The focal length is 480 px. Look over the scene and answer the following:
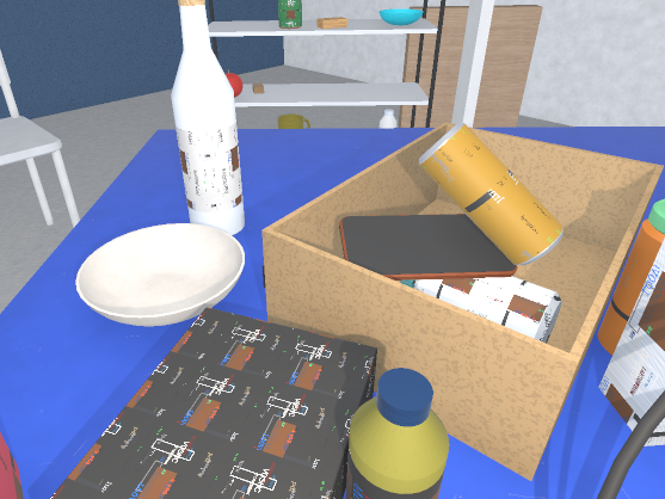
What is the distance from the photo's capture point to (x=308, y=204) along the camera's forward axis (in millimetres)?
473

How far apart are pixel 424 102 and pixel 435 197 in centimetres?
76.9

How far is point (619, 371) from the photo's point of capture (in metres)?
0.420

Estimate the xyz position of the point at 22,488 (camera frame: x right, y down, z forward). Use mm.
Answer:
(-229, 176, 344)

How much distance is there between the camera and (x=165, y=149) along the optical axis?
0.917m

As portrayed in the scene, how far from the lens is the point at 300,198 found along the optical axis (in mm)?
748

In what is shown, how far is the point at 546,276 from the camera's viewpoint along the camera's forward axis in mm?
584

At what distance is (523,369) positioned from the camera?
330 millimetres

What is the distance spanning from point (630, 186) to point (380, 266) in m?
0.347

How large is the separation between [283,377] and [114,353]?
19.9 cm

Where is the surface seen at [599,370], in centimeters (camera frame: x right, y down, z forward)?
(24.3, 11.0, 46.5)

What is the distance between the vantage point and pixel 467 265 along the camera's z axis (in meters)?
0.458

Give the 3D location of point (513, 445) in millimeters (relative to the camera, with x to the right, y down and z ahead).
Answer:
(130, 142, 364)

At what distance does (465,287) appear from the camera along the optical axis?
461mm

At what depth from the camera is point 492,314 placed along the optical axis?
44.6 centimetres
